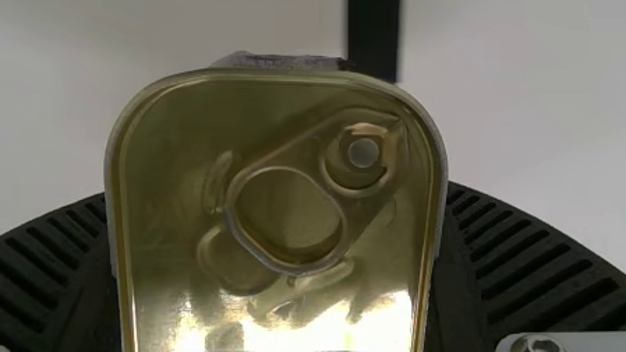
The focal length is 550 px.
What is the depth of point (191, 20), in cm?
18.3
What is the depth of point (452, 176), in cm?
19.9
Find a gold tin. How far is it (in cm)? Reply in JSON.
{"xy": [279, 285], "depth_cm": 8.9}
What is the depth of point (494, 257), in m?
0.089
